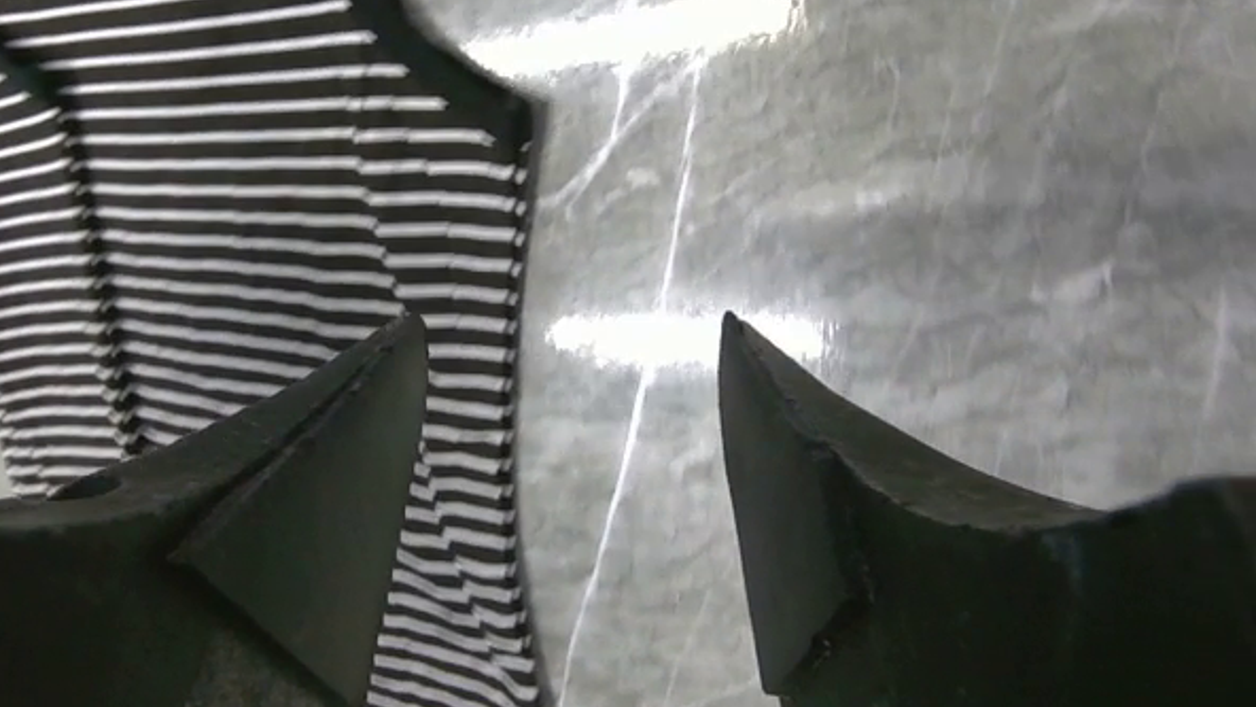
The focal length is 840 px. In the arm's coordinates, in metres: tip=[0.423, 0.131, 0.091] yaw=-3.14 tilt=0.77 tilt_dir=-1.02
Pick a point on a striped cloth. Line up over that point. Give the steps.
Striped cloth: at (202, 153)
Spot straight below the gripper: (717, 239)
Error right in the image ≈ -0.188 m
Error up in the image ≈ 0.011 m
Image right, in the arm's axes = (cos(yaw), sin(yaw)) = (cos(-3.14), sin(-3.14)) = (-1.000, -0.002)
Image up, in the arm's axes = (-sin(yaw), cos(yaw)) = (0.002, -1.000)
Move = error right × image right + error up × image up = -0.188 × (-1.000, -0.002) + 0.011 × (0.002, -1.000) = (0.188, -0.011) m
Goal = tip + move = (0.423, 0.131) + (0.188, -0.011) = (0.611, 0.120) m
Distance to move = √(0.188² + (-0.011)²) = 0.188 m
Lined up before moving (within 0.02 m)? 0.188 ≥ 0.02, so no
